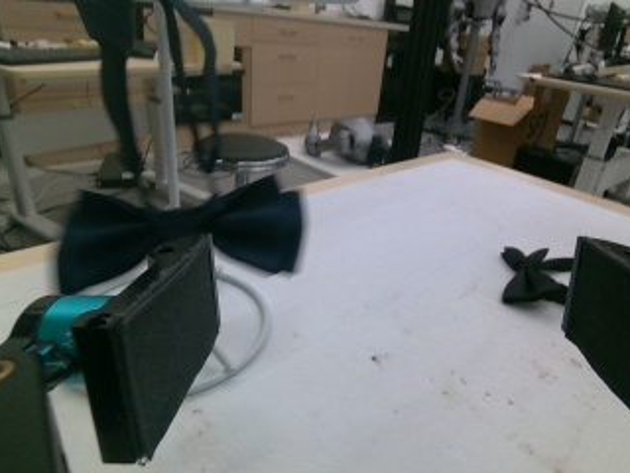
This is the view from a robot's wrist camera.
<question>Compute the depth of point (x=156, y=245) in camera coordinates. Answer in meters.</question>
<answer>0.20m</answer>
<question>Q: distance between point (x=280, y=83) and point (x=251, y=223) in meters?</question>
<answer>2.95m</answer>
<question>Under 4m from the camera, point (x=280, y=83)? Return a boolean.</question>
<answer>true</answer>
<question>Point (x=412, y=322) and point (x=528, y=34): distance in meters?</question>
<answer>4.98m</answer>
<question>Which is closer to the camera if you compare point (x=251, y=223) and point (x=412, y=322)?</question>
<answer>point (x=251, y=223)</answer>
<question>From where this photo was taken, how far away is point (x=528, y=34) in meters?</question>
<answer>4.25m</answer>
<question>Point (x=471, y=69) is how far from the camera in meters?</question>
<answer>3.40m</answer>
